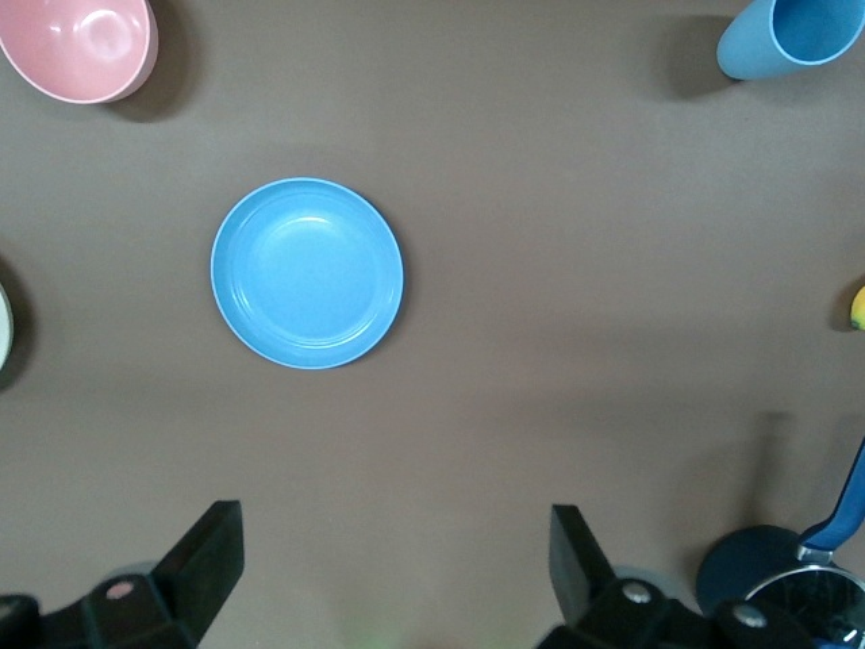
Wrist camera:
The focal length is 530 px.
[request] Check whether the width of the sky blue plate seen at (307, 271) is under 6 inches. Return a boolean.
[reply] False
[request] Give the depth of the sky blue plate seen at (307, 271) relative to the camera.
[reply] 552 millimeters
